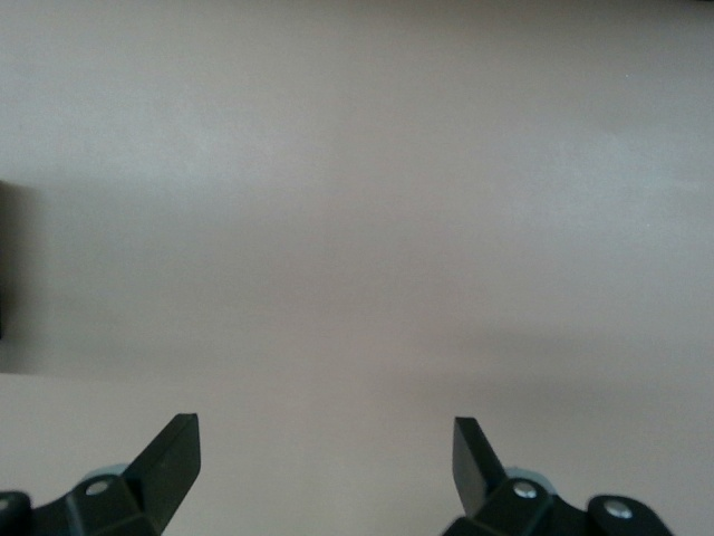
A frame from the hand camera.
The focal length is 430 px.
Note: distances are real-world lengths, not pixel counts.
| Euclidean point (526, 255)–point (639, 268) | 15 cm. |
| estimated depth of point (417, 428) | 59 cm. |
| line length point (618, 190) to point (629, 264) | 10 cm. |
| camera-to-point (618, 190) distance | 56 cm. |
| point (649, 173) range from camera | 55 cm. |
